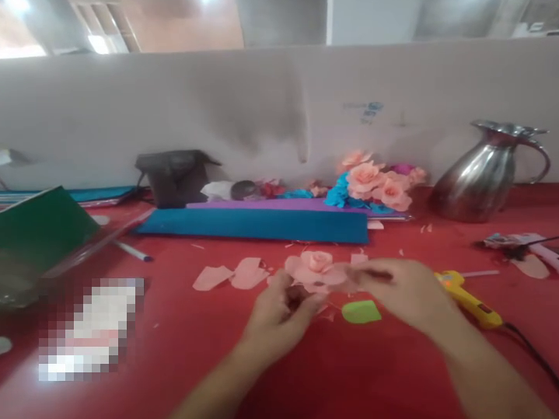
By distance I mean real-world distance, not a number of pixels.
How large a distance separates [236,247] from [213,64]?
0.500 metres

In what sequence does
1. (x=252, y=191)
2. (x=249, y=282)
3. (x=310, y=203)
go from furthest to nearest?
1. (x=252, y=191)
2. (x=310, y=203)
3. (x=249, y=282)

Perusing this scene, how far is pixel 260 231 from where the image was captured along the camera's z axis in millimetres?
518

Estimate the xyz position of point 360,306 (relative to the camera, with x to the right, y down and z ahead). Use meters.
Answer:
(0.116, 0.182, 0.340)

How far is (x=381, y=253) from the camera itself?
0.441m

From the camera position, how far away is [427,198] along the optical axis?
1.807 ft

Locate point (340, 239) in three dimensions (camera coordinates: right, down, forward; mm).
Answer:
(125, 81, 485)

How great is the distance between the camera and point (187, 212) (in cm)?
58.1

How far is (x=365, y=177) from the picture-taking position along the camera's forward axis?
1.581ft

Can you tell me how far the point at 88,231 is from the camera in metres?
0.573

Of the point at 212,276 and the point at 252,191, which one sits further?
the point at 252,191

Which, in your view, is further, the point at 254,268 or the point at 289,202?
the point at 289,202

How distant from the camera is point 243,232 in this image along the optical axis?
1.718ft

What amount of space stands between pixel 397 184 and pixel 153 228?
0.530m

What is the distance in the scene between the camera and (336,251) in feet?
1.481

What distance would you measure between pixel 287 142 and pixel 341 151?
13.3 cm

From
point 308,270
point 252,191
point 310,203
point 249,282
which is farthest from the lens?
point 252,191

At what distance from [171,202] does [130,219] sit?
0.357 feet

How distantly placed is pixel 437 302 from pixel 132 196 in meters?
0.748

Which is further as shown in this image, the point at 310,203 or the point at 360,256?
the point at 310,203

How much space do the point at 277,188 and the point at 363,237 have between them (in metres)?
0.283

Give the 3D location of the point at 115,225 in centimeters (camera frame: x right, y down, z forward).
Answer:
(-37.8, 4.8, 61.1)

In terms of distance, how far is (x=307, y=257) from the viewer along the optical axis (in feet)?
0.872
